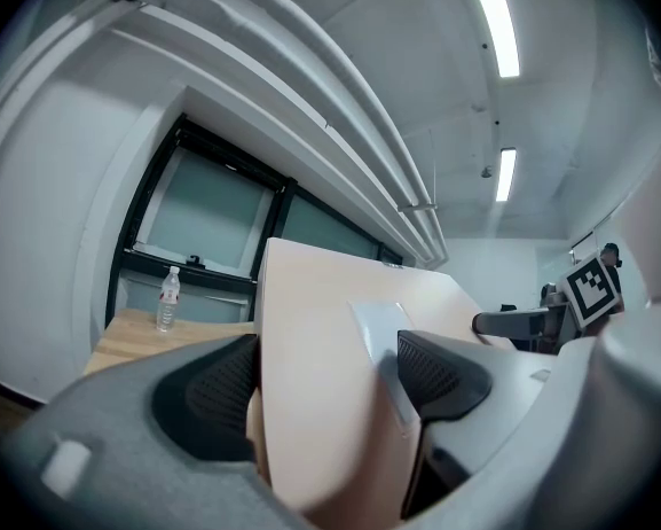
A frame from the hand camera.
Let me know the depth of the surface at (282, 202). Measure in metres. 1.26
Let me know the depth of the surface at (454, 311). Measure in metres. 0.14
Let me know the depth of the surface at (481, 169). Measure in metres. 2.14
